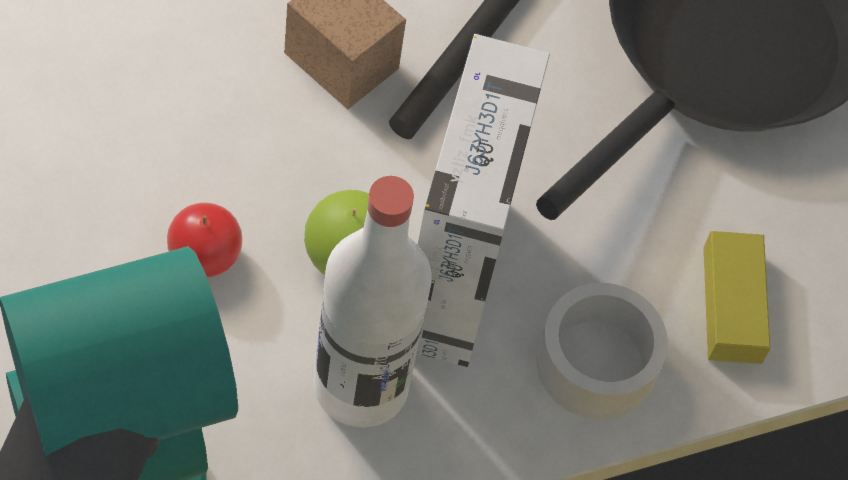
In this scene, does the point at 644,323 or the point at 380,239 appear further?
the point at 644,323

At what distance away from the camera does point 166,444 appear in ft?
4.71

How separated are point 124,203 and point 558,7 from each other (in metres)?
0.43

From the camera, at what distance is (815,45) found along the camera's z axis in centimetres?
184.0

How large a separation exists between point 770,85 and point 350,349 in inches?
20.25

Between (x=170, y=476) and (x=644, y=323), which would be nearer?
(x=170, y=476)

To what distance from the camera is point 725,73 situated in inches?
71.51

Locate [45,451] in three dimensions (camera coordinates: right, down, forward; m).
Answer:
(-0.219, 0.122, 1.202)

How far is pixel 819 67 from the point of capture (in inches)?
72.00

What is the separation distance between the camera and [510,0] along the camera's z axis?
1810 mm

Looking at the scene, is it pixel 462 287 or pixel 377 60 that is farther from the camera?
pixel 377 60

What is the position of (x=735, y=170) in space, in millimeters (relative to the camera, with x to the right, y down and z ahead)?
(266, -59, 1774)

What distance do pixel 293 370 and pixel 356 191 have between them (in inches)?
5.95

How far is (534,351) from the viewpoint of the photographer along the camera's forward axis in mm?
1674

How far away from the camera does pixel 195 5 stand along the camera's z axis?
1803 millimetres

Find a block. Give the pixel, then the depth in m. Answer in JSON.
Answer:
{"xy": [736, 297], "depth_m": 1.679}

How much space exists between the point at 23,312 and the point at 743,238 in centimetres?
70.5

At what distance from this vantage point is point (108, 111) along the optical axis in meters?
1.74
